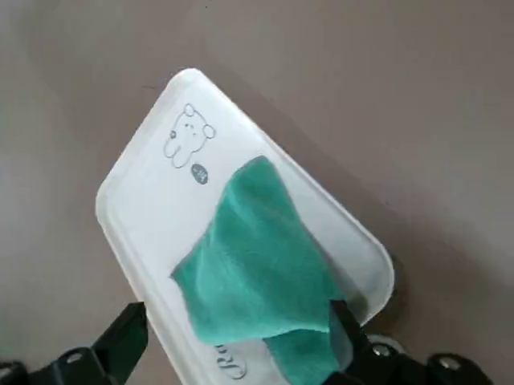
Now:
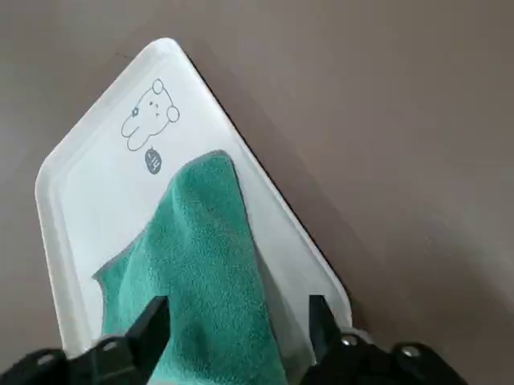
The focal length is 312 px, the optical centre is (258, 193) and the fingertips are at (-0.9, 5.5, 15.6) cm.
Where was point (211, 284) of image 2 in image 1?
[281, 259]
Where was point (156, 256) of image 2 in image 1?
[229, 247]
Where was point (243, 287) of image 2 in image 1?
[308, 256]
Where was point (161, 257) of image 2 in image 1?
[236, 247]
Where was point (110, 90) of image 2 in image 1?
[146, 119]
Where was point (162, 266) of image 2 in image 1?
[239, 253]
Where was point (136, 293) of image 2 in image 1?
[218, 280]
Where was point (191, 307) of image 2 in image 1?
[269, 279]
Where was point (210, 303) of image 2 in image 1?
[285, 273]
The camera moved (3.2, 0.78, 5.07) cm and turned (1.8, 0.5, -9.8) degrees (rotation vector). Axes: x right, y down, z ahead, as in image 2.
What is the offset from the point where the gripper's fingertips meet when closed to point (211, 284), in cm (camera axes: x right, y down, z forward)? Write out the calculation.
Same point in image 1: (281, 259)
Lens distortion: small
Without the rotation = (281, 259) rotated by (-1.8, -0.5, 9.8) degrees = (266, 272)
Disparity in x = 266 - 211 = 55 px
Pixels from centre = 266 - 258 = 8 px
Depth = (focal length * move right - pixels from centre * move ahead) / disparity = (312 * 3.2 - 8 * 5.07) / 55 = (998.4 - 40.56) / 55 = 957.84 / 55 = 17.4 cm
Right of the camera = (x - centre x) * depth / focal length = (211 - 258) * 17.4 / 312 = -2.6 cm
Down from the camera = (y - centre y) * depth / focal length = (284 - 193) * 17.4 / 312 = 5.1 cm
From the fingertips = (right, down, depth) - fingertips = (-2.6, 5.1, 17.4) - (-0.9, 5.5, 15.6) = (-1.7, -0.4, 1.8) cm
Would closing now pinch that exact spot? no
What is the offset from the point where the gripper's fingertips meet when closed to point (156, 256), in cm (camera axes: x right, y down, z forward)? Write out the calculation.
Same point in image 1: (229, 247)
Lens distortion: small
Without the rotation = (229, 247) rotated by (-1.8, -0.5, 9.8) degrees = (216, 251)
Disparity in x = 216 - 156 = 60 px
Pixels from centre = 216 - 258 = -42 px
Depth = (focal length * move right - pixels from centre * move ahead) / disparity = (312 * 3.2 - (-42) * 5.07) / 60 = (998.4 - (-212.94)) / 60 = 1211.34 / 60 = 20.2 cm
Right of the camera = (x - centre x) * depth / focal length = (156 - 258) * 20.2 / 312 = -6.6 cm
Down from the camera = (y - centre y) * depth / focal length = (256 - 193) * 20.2 / 312 = 4.1 cm
From the fingertips = (right, down, depth) - fingertips = (-6.6, 4.1, 20.2) - (-0.9, 5.5, 15.6) = (-5.7, -1.4, 4.6) cm
Would closing now pinch that exact spot? no
